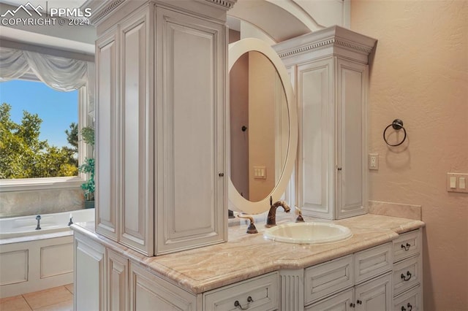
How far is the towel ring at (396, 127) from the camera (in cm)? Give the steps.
Opposite edges: (395, 118), (395, 147)
Actual size: about 19.8 cm
Apparent size = 147 - 118 = 29 px
Focal length: about 350 px
Depth = focal length * actual size / apparent size = 350 * 19.8 / 29 = 239.0 cm
